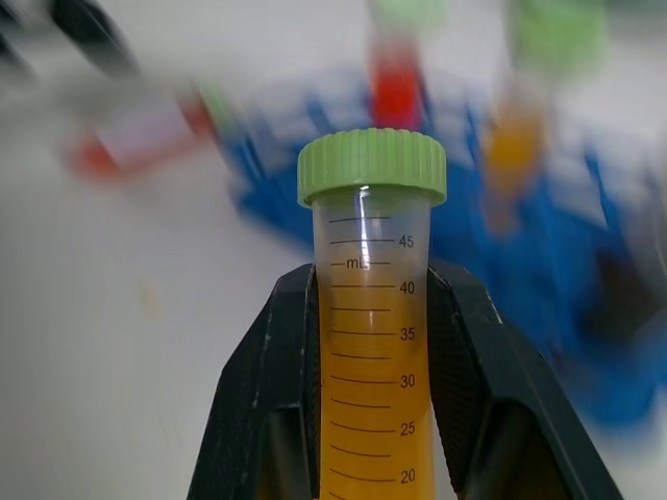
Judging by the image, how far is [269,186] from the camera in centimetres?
22.3

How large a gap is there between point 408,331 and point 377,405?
0.02 m

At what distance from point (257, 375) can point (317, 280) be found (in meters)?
0.04

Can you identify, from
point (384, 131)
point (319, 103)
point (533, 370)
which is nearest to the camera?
point (533, 370)

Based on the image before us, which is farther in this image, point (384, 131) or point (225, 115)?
point (225, 115)

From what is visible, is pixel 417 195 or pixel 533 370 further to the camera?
pixel 417 195

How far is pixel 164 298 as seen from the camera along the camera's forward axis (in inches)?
8.77

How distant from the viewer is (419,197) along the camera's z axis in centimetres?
8.9

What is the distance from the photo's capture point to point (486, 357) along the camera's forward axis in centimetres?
6.1

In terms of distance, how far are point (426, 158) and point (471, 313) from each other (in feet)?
0.11

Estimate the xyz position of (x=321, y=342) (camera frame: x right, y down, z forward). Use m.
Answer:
(-0.001, 0.020, 0.091)

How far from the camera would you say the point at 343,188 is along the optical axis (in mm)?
85

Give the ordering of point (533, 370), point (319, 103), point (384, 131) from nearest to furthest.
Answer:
1. point (533, 370)
2. point (384, 131)
3. point (319, 103)

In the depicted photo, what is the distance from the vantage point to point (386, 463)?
0.09m

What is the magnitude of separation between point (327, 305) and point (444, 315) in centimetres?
2.5

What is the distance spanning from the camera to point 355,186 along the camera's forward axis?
0.277 ft

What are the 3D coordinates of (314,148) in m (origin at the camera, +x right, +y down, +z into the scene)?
(-0.003, -0.022, 0.088)

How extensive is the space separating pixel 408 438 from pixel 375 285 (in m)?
0.03

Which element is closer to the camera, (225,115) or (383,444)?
(383,444)

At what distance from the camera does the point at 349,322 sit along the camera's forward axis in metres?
0.09

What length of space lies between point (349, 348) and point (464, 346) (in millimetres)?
28

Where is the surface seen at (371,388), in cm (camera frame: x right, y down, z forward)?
(0.9, 2.9, 8.7)

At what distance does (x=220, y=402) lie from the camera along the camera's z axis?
61mm
